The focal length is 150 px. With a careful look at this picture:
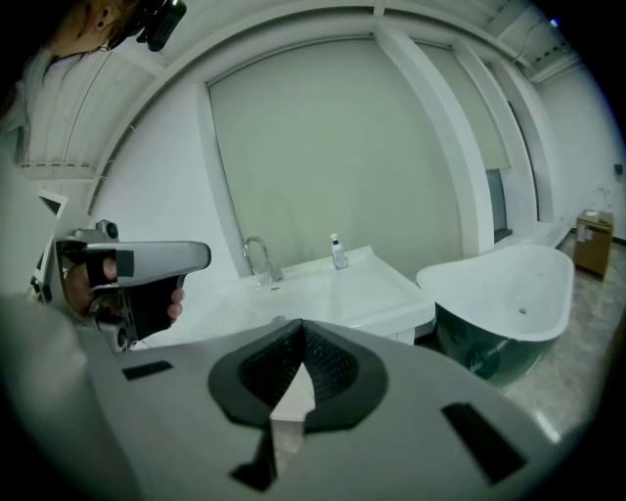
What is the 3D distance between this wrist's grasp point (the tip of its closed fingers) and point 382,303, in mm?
290

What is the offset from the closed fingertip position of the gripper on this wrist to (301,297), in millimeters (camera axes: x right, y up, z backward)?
(-25, -160, -539)

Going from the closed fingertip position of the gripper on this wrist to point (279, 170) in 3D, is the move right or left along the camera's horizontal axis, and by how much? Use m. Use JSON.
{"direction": "left", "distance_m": 0.174}

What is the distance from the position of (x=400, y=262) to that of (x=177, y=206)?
5.076 feet

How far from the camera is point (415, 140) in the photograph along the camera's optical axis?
2.282 feet

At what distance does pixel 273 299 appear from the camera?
0.66m

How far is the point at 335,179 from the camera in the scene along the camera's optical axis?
81.0 cm

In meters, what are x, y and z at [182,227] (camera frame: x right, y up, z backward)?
(-0.864, 0.158, -0.824)

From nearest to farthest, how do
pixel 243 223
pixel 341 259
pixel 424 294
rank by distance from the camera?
pixel 424 294 < pixel 341 259 < pixel 243 223

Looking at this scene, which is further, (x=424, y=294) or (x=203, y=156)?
(x=203, y=156)

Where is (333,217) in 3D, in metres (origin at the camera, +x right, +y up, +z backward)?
(0.143, 0.195, -0.855)

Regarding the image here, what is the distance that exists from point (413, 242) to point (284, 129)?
3.571ft

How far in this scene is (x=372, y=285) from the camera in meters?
0.43

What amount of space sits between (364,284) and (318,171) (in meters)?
0.69

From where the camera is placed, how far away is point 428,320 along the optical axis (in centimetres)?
25.0

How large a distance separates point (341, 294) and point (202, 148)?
3.742ft

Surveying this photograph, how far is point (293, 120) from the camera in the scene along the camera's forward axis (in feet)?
2.48

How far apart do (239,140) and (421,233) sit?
53.24 inches

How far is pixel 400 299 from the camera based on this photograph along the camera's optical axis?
11.82 inches

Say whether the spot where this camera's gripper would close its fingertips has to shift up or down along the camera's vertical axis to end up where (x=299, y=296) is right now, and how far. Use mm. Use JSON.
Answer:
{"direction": "down", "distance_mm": 156}

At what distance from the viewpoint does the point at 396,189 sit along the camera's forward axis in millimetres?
780

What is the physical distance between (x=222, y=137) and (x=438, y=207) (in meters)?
1.56

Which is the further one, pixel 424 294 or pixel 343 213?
pixel 343 213

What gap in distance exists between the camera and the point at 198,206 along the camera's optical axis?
78.5 centimetres

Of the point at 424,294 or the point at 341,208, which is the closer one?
the point at 424,294

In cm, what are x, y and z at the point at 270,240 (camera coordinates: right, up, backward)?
(-24.4, 6.6, -92.1)

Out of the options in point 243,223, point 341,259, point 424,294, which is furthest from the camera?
point 243,223
